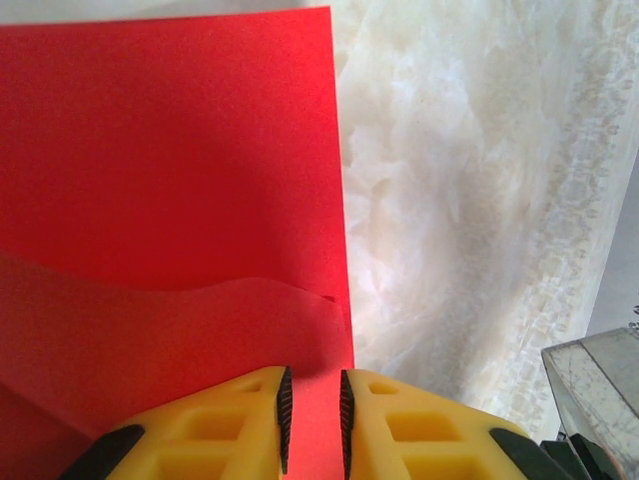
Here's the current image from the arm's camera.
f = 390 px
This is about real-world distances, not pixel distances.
What is the distance between the point at 419,176 and the point at 498,182, measured point to point?
6.7 centimeters

Can you tell me whether the point at 419,176 or the point at 498,182 is closer to the camera?
the point at 419,176

Work out which of the point at 485,387 and the point at 295,136 is closer to the camera.
the point at 295,136

Looking at this photo, would you say the point at 603,241 is nearer to the camera than the point at 273,291?
no

